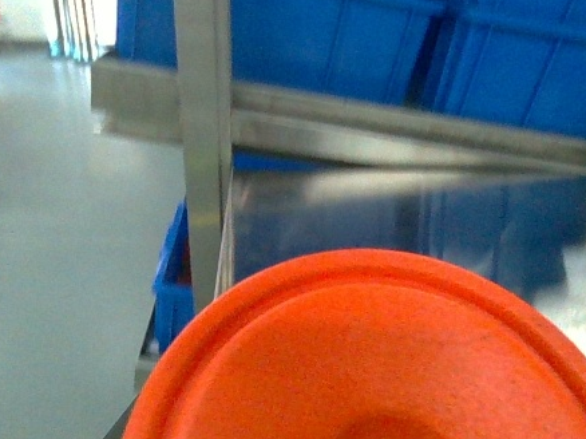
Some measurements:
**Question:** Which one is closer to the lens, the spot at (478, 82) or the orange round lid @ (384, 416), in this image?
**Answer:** orange round lid @ (384, 416)

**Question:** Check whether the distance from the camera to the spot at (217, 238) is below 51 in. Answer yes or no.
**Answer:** Yes

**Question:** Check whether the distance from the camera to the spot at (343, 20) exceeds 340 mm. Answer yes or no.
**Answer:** Yes

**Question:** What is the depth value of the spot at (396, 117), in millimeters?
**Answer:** 771

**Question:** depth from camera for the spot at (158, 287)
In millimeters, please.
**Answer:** 962

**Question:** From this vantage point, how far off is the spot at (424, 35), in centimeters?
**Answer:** 81.3

